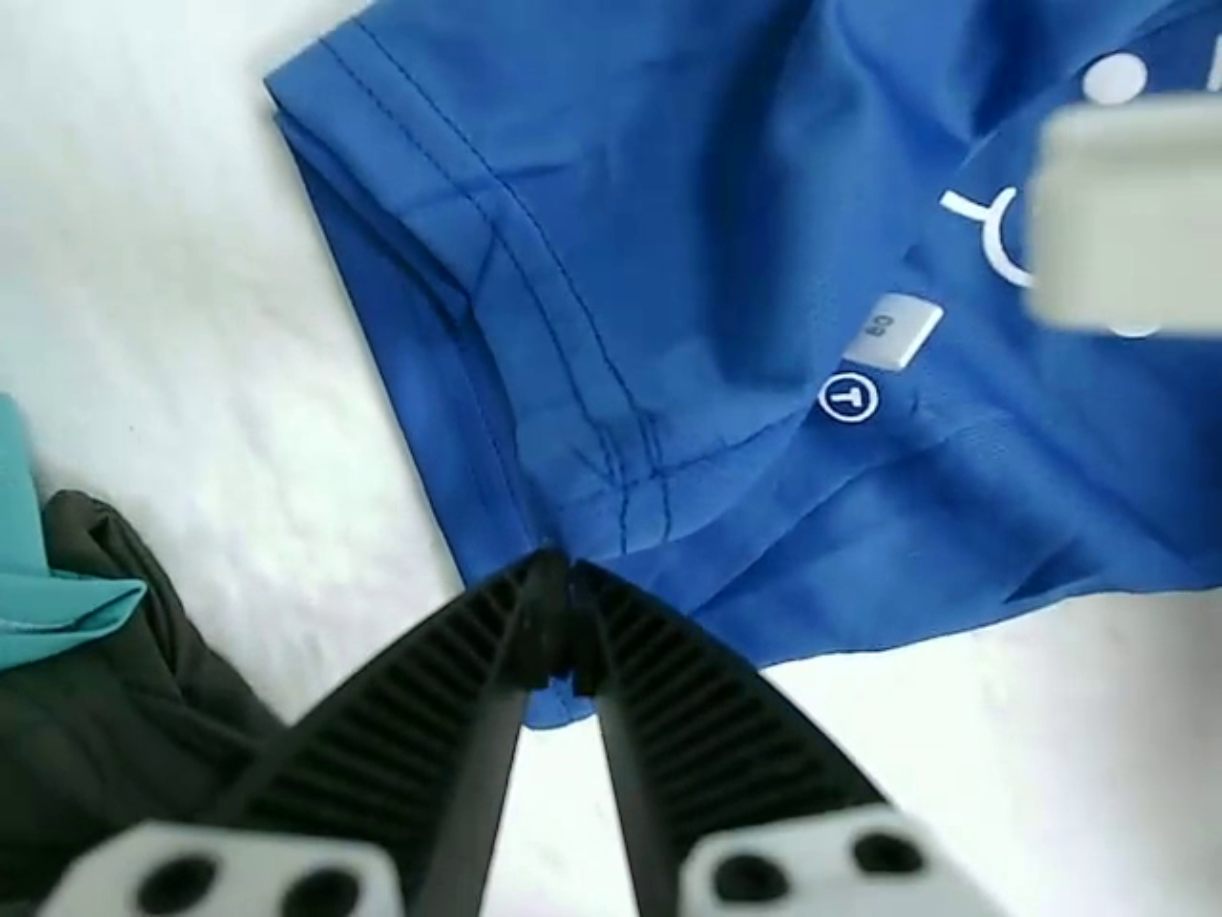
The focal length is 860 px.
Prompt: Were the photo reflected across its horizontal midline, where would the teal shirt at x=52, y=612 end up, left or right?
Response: Left

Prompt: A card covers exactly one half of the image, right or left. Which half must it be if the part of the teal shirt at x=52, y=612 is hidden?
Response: Left

